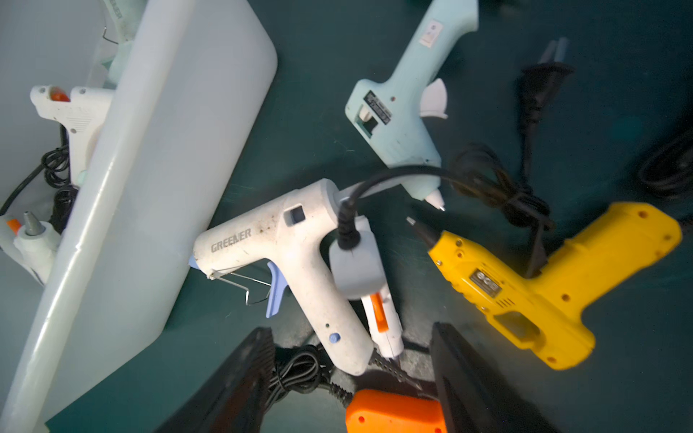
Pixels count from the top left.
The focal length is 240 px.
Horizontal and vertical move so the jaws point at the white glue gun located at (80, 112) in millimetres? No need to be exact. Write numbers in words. left: two hundred sixty-nine millimetres, up: fifty-seven millimetres
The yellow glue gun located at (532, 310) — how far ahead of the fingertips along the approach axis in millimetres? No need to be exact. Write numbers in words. fifty-three millimetres
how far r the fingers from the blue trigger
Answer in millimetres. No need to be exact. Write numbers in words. one hundred thirty-six millimetres
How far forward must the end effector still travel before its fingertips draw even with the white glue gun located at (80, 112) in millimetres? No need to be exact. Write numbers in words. one hundred ninety-one millimetres
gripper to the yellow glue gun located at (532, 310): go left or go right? right
